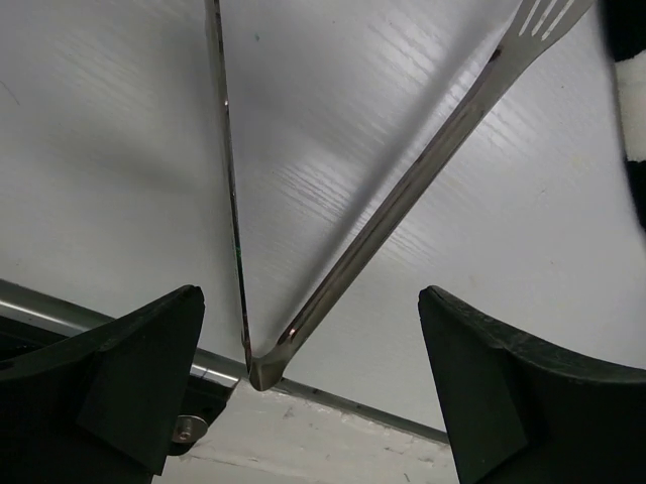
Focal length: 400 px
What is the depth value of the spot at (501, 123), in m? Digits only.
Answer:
0.19
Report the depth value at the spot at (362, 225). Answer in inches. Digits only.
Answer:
8
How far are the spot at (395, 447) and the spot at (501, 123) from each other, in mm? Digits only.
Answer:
270
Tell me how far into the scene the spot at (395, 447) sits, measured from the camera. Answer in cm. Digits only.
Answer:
33
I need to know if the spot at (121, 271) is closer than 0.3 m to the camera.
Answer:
Yep
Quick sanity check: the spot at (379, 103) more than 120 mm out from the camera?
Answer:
Yep
